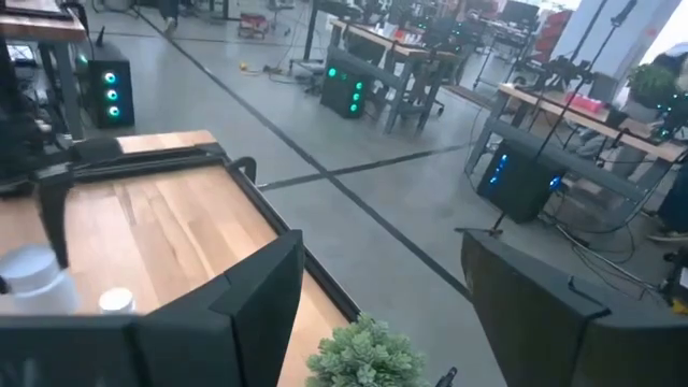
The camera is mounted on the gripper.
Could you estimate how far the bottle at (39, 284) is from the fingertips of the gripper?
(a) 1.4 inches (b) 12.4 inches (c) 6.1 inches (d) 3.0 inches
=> b
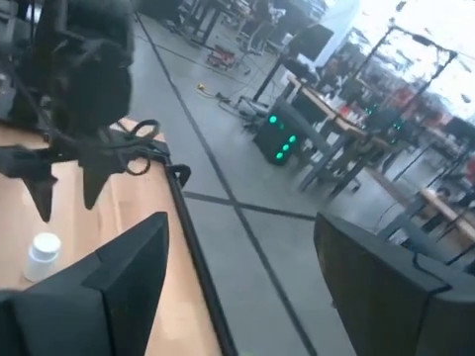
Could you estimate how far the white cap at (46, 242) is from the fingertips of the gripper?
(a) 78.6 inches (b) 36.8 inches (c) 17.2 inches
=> c
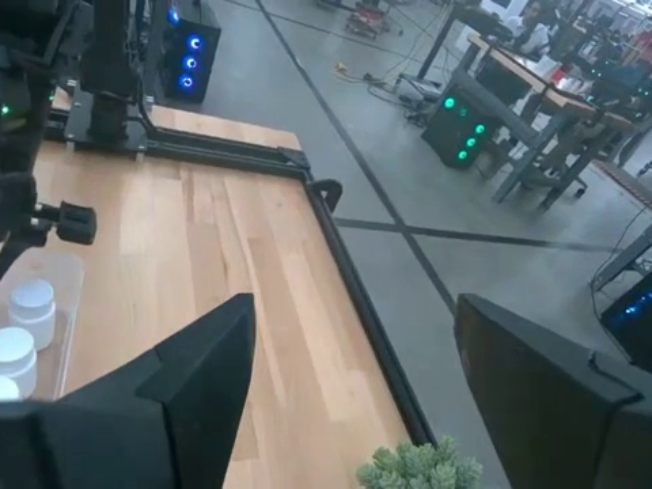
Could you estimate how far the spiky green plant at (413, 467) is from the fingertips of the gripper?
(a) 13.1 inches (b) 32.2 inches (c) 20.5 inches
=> a
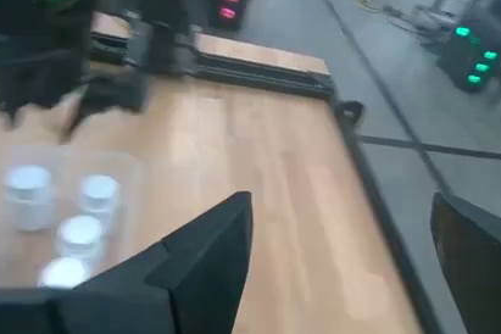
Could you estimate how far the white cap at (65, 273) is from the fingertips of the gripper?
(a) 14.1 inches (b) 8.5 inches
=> a
